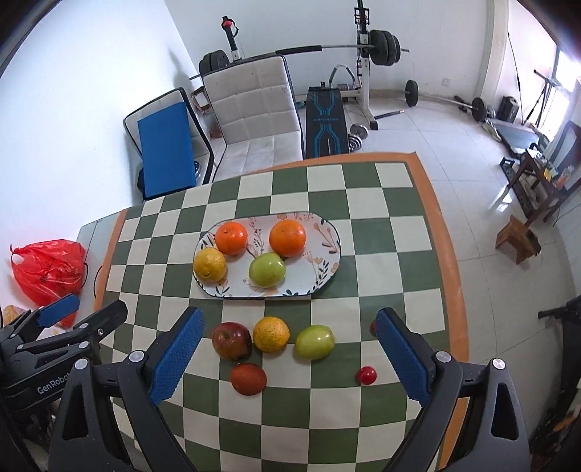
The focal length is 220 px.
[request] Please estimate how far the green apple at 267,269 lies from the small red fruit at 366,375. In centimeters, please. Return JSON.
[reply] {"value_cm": 22.3}
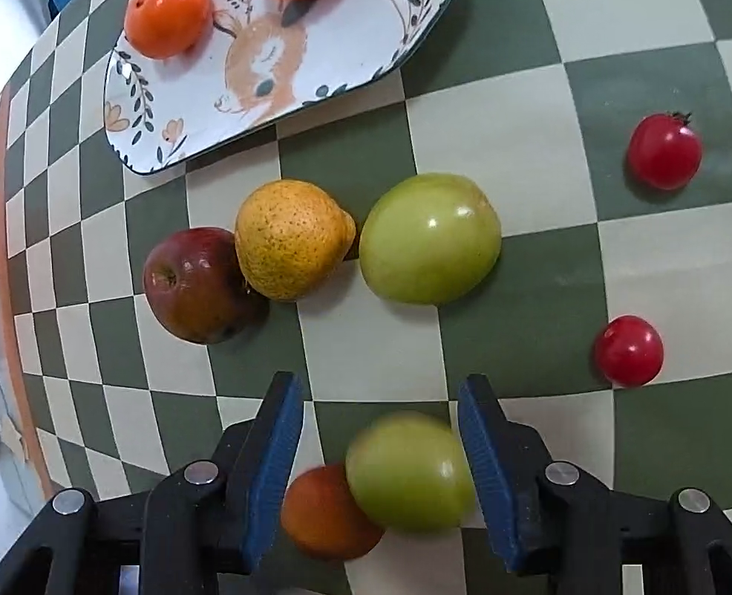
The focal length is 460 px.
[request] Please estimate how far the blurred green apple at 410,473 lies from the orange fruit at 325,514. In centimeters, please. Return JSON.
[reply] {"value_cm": 6.0}
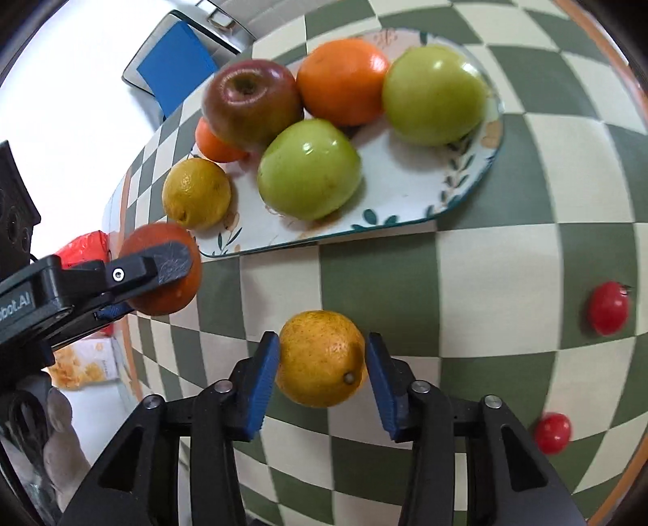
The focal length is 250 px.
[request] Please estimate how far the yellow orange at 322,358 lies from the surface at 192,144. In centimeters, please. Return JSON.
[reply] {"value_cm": 31.3}
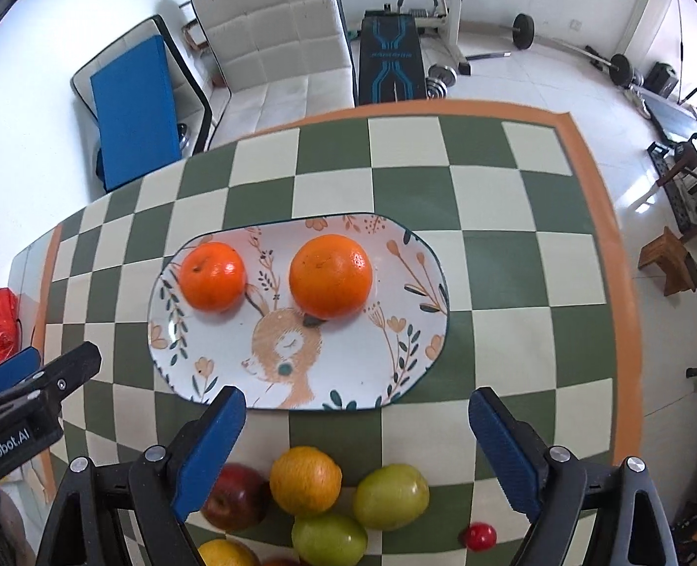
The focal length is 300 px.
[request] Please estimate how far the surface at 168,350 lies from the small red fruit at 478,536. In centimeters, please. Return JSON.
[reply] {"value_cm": 32.8}
